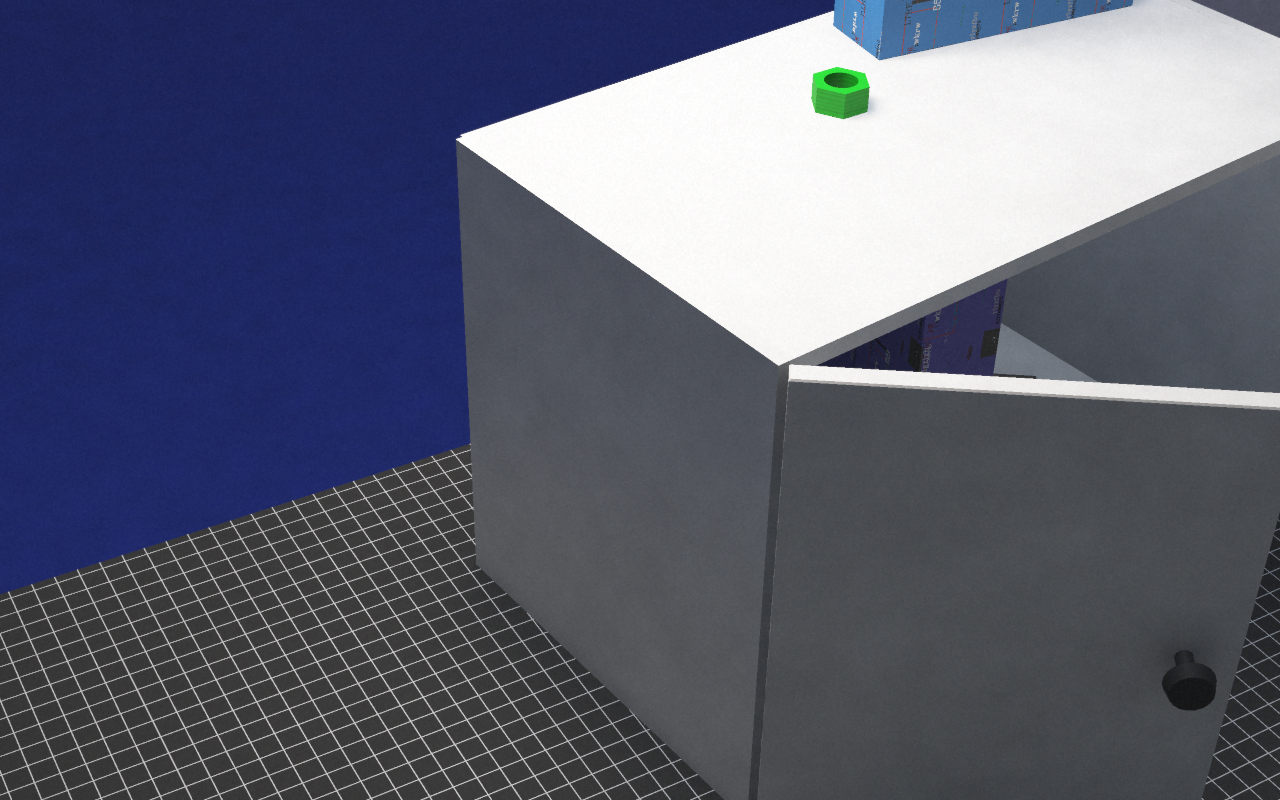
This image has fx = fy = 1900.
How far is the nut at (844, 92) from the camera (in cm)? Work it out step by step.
True span ≈ 3.4 cm
Edge pixels: (812, 90), (868, 95)
Span in pixels = √((868 - 812)² + (95 - 90)²) = 56 px
Depth = focal length · true span / span in pixels = 1900 · 3.4 / 56 = 115.4 cm
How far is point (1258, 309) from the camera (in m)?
1.328
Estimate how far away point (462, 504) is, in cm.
136.5
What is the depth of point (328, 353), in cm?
312.4
